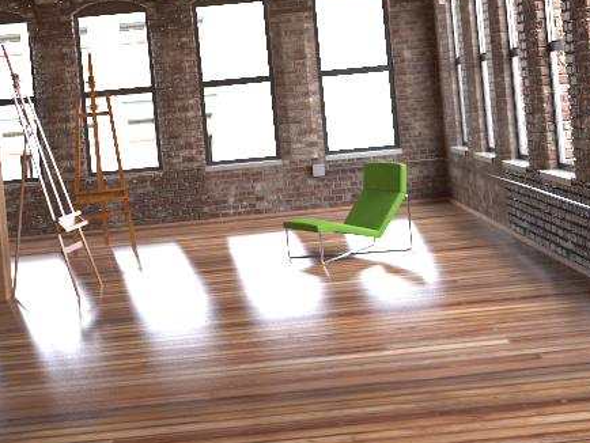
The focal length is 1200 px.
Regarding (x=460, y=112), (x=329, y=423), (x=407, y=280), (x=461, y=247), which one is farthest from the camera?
(x=460, y=112)

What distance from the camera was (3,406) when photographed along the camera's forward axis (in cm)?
648

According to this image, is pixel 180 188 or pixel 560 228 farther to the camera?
pixel 180 188

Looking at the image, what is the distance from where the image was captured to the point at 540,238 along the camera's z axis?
10269 mm

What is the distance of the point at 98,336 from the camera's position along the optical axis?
8.20 meters

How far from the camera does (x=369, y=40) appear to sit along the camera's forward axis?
1493 centimetres

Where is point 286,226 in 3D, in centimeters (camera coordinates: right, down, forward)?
(-8, 4, 1100)

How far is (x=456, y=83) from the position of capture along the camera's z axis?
14.3m

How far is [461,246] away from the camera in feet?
35.7

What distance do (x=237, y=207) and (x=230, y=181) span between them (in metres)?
0.33

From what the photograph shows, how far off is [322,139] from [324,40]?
124 cm

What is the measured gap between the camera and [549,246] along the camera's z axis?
32.7 ft

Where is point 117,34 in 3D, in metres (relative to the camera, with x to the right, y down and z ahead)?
(-2.21, -2.32, 14.81)

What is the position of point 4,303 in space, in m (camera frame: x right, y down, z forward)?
(-2.38, 0.67, 9.96)

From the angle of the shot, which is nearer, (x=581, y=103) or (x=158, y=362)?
(x=158, y=362)

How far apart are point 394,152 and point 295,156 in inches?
48.4

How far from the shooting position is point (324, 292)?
9.11 m

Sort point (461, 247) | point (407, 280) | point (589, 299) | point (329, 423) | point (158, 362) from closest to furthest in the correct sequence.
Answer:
point (329, 423)
point (158, 362)
point (589, 299)
point (407, 280)
point (461, 247)

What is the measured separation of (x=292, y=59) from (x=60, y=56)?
9.37 ft

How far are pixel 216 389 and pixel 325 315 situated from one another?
6.14 ft

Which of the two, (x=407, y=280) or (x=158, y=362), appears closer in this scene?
(x=158, y=362)

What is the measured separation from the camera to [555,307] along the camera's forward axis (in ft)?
25.5

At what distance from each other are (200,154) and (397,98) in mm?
2543
